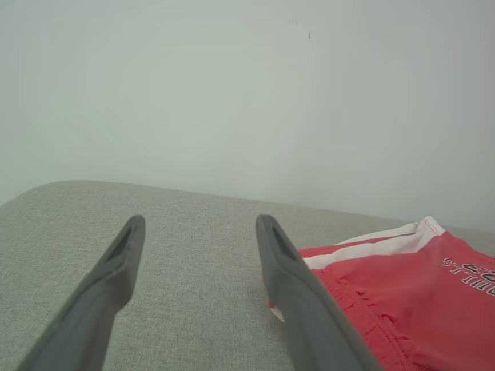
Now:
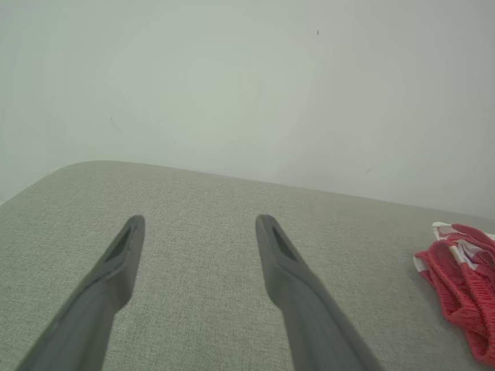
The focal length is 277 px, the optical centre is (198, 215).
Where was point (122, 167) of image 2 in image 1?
[95, 189]
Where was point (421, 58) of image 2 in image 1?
[421, 62]
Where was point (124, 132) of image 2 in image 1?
[101, 147]
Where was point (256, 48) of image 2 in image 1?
[243, 54]
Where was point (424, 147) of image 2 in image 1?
[426, 157]
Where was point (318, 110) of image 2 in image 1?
[312, 120]
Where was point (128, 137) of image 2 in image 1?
[106, 151]
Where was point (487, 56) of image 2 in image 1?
[490, 59]
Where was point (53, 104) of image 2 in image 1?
[22, 117]
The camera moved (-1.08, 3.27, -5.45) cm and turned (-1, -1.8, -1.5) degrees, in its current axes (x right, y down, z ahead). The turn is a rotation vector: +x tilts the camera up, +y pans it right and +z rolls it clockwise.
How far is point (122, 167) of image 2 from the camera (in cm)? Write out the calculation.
Same point in image 1: (95, 189)
Lens distortion: small
Corrected for the turn = (95, 189) rotated by (1, 1.8, 1.5) degrees = (105, 182)
Parallax in x = 105 − 122 = -17 px
Pixels from centre = 105 − 198 = -93 px
Depth = (focal length × move right − pixels from centre × move ahead) / parallax = (277 × (-1.08) − (-93) × (-5.45)) / (-17) = (-299.16 − 506.85) / (-17) = -806.01 / (-17) = 47.4 cm
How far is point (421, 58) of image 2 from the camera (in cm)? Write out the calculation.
Same point in image 1: (421, 62)
Lens distortion: too large to triangulate
Depth by eye ≈ 49.4 cm
